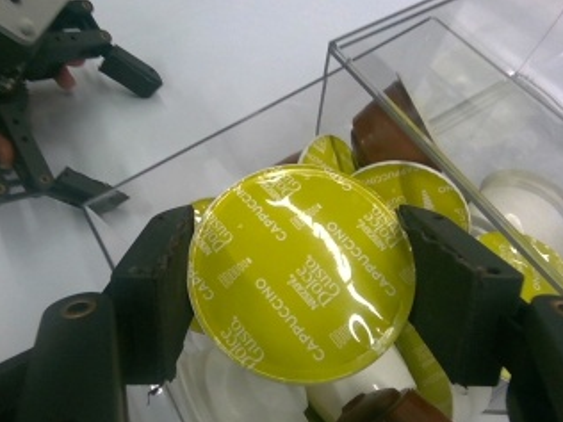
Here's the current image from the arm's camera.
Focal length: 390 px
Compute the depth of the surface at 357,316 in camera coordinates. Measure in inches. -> roughly 3 in
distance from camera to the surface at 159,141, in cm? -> roughly 27 cm
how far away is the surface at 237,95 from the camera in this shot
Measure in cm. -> roughly 29 cm
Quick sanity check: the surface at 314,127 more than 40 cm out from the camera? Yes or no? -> no
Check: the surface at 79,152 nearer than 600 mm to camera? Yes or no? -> yes
